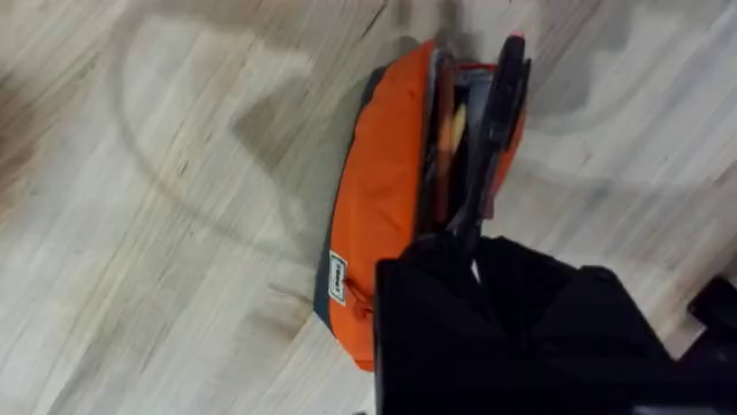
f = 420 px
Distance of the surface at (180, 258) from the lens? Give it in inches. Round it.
13
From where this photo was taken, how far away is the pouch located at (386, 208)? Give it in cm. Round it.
25
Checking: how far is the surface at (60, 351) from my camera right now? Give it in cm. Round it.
33
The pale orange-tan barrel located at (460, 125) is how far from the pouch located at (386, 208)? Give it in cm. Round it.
10
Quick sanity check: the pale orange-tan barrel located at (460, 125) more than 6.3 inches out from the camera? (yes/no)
Yes.
